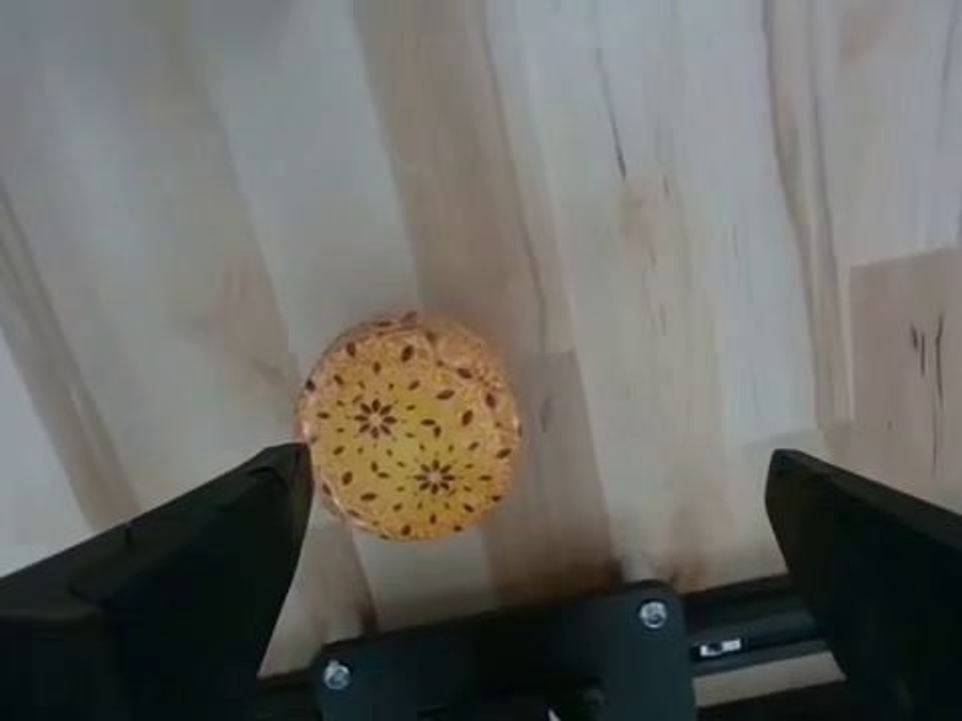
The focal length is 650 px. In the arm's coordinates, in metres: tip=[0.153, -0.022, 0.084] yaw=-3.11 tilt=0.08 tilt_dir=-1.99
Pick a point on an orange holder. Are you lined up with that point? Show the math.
Orange holder: at (411, 425)
Spot straight below the gripper: (502, 330)
Offset right in the image ~ -0.027 m
Offset up in the image ~ -0.016 m
Image right, in the arm's axes = (cos(yaw), sin(yaw)) = (cos(-3.11), sin(-3.11)) = (-1.000, -0.032)
Image up, in the arm's axes = (-sin(yaw), cos(yaw)) = (0.032, -1.000)
Move = offset right * image right + offset up * image up = -0.027 * (-1.000, -0.032) + (-0.016) * (0.032, -1.000) = (0.026, 0.017) m
New position = tip + move = (0.153, -0.022) + (0.026, 0.017) = (0.179, -0.005) m
Length of the move = sqrt(0.026**2 + 0.017**2) = 0.031 m
Lined up (within 0.02 m)? 0.031 >= 0.02, so no
